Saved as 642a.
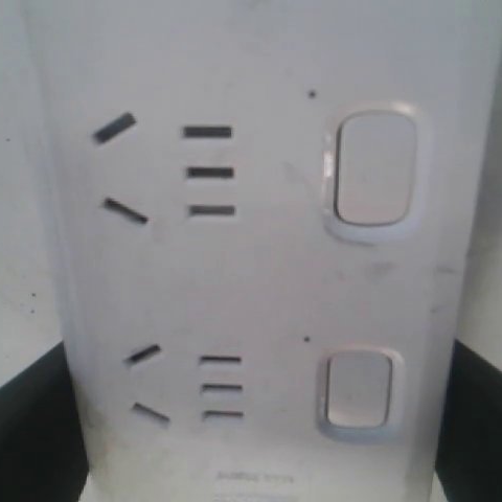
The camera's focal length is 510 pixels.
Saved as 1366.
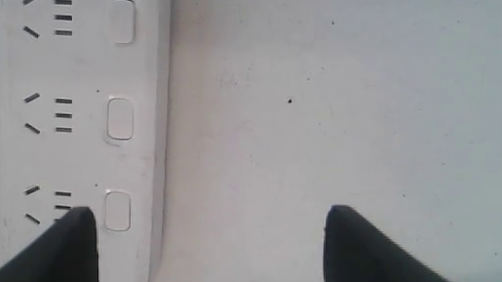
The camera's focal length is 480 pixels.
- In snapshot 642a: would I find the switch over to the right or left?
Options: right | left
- right
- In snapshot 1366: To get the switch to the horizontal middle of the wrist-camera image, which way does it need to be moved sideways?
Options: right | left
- right
